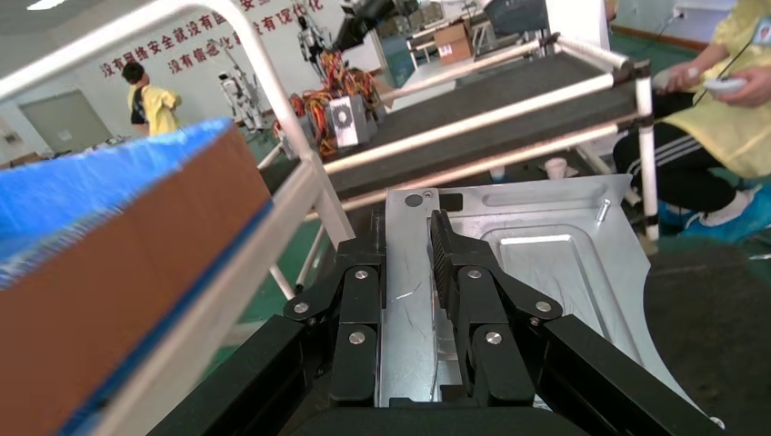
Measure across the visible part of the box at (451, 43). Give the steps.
True size: about 27.1 cm
Opposite edges: (437, 48), (468, 39)
Size in pixels = sqrt((468 - 437)^2 + (48 - 39)^2) = 32 px
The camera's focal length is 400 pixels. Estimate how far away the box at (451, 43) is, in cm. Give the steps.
Depth = focal length * true size / size in pixels = 400 * 27.1 / 32 = 338.8 cm
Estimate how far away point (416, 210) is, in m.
0.179
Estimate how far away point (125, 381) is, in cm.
22.8
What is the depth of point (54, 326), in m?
0.187
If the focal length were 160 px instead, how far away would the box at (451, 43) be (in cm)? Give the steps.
Depth = focal length * true size / size in pixels = 160 * 27.1 / 32 = 135.5 cm
